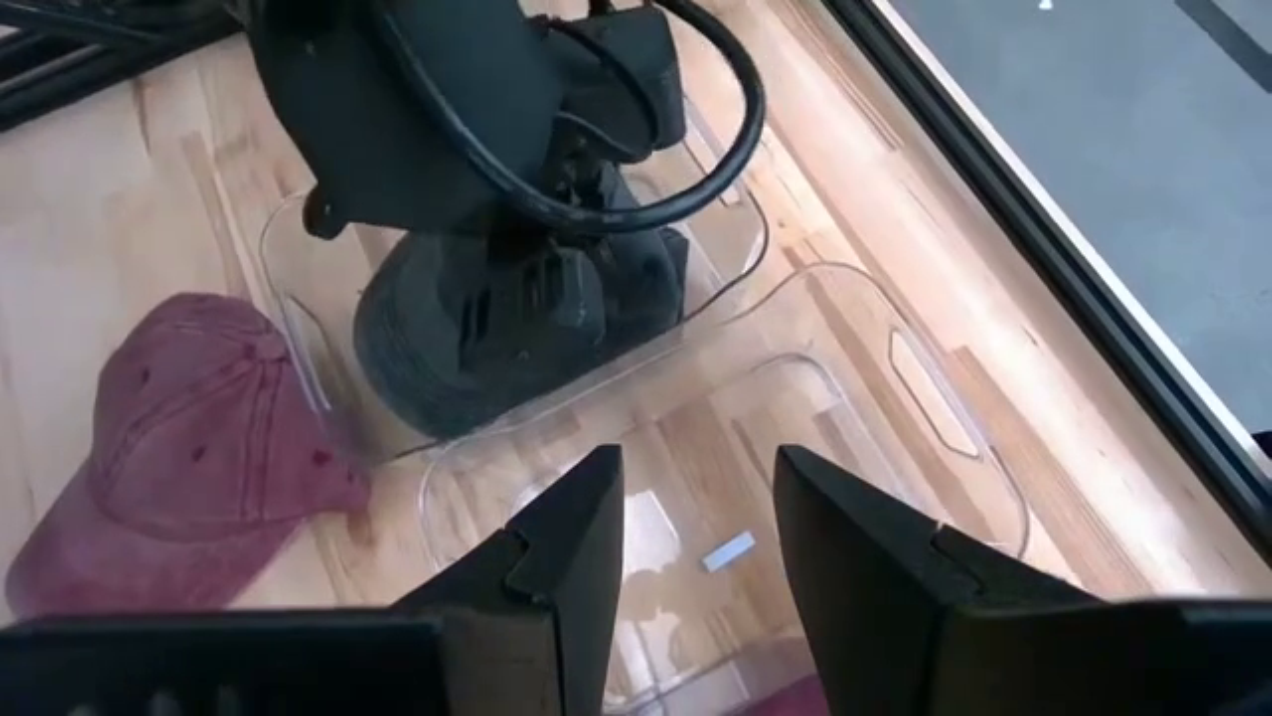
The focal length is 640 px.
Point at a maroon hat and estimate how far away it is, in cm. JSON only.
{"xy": [209, 470], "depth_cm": 35.4}
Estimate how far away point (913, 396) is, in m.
0.414
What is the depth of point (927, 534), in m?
0.072
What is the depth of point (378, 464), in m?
0.429
